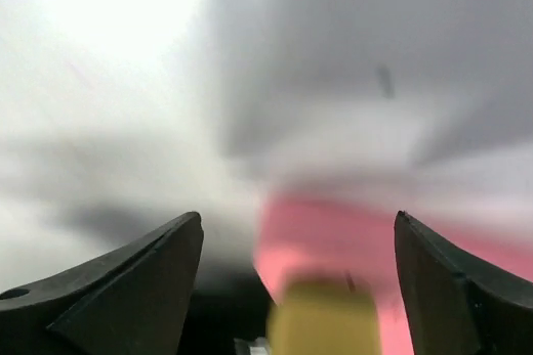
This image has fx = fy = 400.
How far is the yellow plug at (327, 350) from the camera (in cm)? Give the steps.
Real size ≈ 4.4 cm
Endpoints: (270, 350), (380, 351)
Size in pixels = √((380 - 270)² + (351 - 350)²) = 110 px
Distance = focal length · real size / size in pixels = 400 · 4.4 / 110 = 16.0 cm
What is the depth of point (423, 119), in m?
0.14
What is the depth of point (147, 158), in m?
0.17
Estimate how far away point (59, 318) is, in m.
0.07
